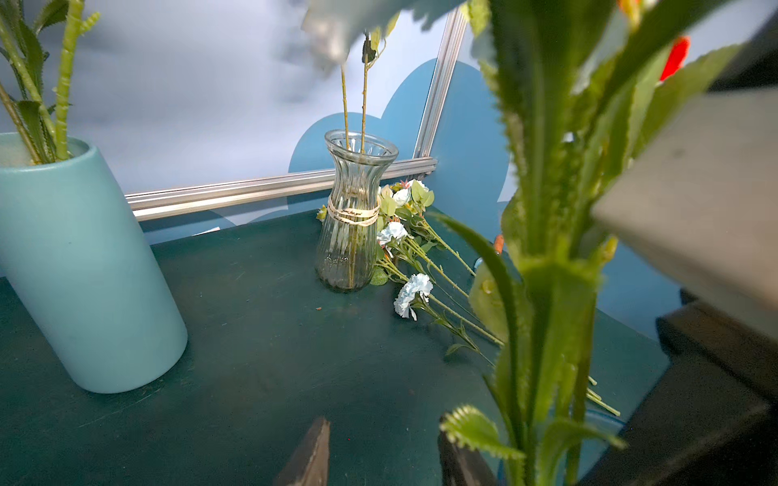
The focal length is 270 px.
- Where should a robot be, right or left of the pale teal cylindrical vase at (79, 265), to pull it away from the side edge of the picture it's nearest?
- Right.
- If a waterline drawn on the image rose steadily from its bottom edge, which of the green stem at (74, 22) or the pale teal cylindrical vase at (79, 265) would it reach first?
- The pale teal cylindrical vase.
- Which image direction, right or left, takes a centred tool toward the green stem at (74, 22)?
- Left.
